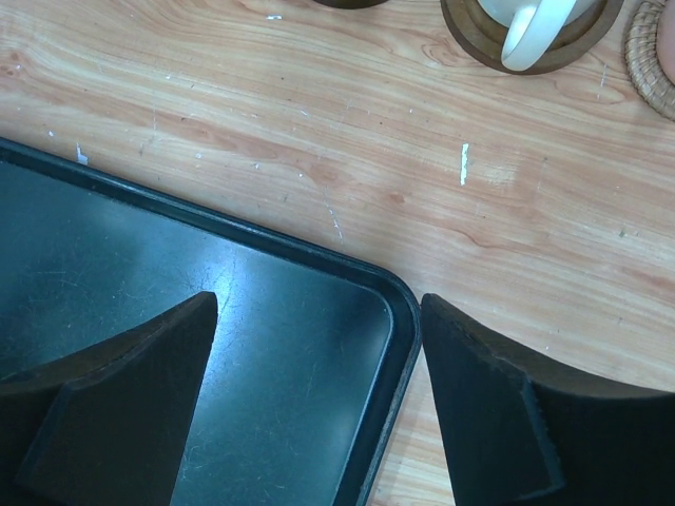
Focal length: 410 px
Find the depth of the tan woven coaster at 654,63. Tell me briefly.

Around 247 mm.

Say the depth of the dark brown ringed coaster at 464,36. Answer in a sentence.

Its depth is about 250 mm.

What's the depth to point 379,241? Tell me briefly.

Around 263 mm.

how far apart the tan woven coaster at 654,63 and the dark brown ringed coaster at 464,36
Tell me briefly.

Straight line: 116 mm.

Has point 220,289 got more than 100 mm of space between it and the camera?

Yes

